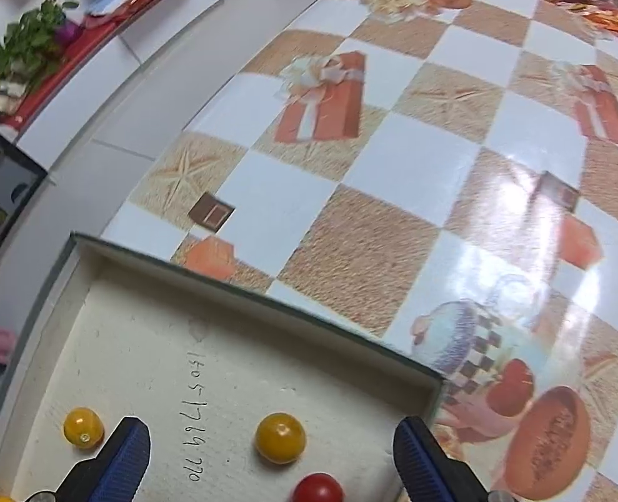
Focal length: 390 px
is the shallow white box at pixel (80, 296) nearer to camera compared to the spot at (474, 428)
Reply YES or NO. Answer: NO
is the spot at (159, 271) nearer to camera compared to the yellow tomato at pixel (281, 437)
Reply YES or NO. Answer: NO
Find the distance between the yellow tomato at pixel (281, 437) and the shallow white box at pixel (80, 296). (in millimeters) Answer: 157 millimeters
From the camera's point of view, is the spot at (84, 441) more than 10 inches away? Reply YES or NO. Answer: NO
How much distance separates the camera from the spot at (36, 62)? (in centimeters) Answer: 103.3 centimeters
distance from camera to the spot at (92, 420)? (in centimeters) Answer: 16.0 centimeters
